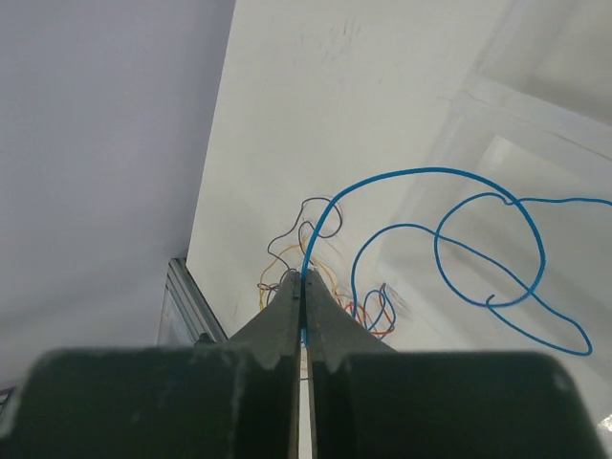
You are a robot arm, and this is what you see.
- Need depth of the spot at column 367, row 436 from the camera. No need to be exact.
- ~3 centimetres
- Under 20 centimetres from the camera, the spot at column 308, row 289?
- yes
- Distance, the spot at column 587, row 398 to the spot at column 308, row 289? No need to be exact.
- ~21 centimetres
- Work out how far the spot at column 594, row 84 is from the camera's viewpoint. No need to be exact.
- ~21 centimetres
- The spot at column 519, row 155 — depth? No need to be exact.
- ~24 centimetres
